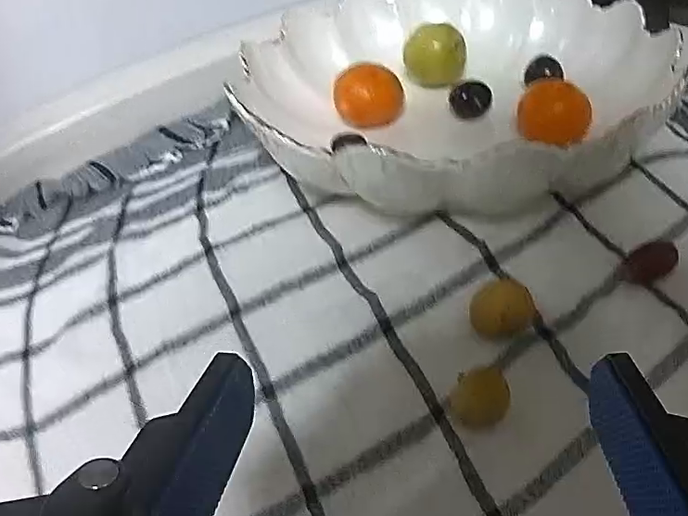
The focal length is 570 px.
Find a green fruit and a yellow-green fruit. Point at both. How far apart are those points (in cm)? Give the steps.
Green fruit: pixel (435, 53), depth ≈ 40.1 cm
Yellow-green fruit: pixel (481, 396), depth ≈ 20.5 cm
Gap across the image ≈ 18.4 cm
Depth gap = 40.1 − 20.5 = 19.6 cm
Total distance = √(gap across the image² + depth gap²) = √(18.4² + 19.6²) = 26.9 cm
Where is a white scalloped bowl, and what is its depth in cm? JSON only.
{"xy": [425, 162], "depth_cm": 24.5}
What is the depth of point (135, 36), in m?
0.402
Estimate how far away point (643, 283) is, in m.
0.260
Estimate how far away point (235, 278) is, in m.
0.292
